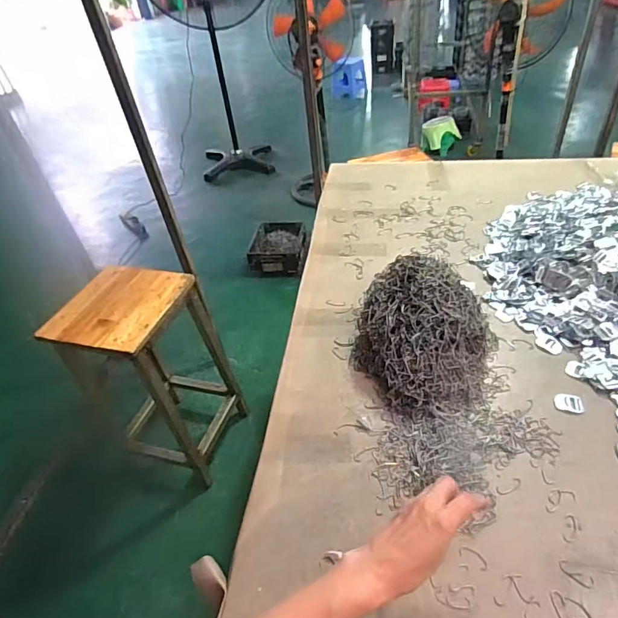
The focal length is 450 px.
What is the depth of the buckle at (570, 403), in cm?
64.3
